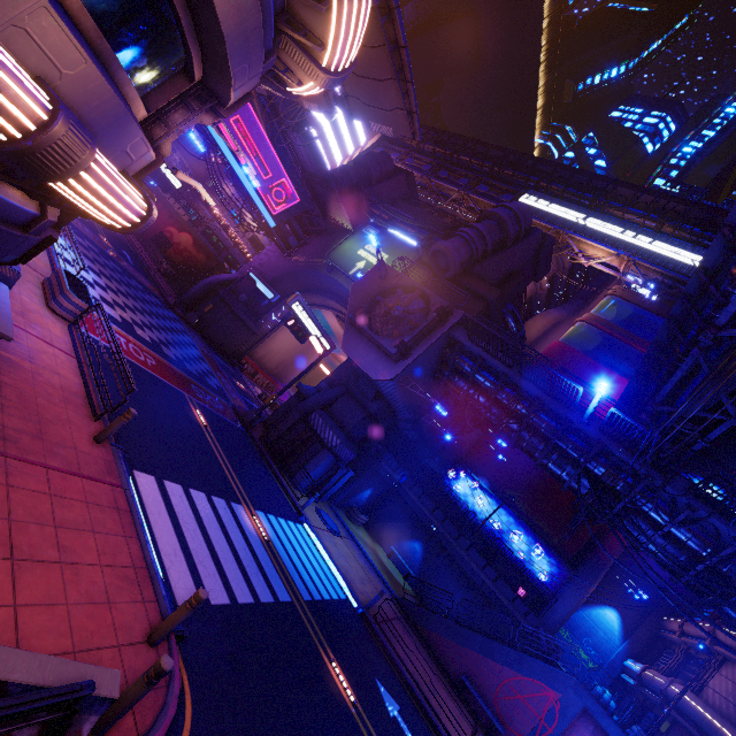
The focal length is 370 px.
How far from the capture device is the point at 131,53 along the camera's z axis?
5.20m

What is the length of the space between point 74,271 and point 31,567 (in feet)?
54.3

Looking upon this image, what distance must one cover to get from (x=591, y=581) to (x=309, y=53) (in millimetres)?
36166

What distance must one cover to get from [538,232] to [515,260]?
9.00 ft

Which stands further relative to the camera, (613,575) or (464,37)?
(464,37)

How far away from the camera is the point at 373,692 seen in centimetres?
1134

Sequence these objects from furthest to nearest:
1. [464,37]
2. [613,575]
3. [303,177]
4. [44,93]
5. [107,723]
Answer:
1. [464,37]
2. [613,575]
3. [303,177]
4. [107,723]
5. [44,93]

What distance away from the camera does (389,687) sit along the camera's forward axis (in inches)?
494

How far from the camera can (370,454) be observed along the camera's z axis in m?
25.5

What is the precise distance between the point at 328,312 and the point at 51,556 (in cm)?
3472

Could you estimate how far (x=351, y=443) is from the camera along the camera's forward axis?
75.3 feet

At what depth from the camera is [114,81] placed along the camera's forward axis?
5.13 metres

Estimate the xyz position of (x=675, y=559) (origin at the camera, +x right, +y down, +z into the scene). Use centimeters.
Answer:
(1194, 743, 1429)

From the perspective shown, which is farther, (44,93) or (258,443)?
(258,443)

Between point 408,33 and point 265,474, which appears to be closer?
point 265,474

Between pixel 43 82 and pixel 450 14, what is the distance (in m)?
94.6

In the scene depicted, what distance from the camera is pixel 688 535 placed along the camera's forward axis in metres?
14.0

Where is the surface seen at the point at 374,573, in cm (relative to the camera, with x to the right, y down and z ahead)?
(37, 1185, 2125)

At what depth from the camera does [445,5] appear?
7100cm

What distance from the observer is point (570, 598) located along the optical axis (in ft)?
91.2

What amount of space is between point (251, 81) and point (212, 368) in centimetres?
2294

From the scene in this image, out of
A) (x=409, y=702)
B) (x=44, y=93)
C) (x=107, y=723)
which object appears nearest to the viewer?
(x=44, y=93)

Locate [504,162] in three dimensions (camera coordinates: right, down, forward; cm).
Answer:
(1905, -2869, 5144)
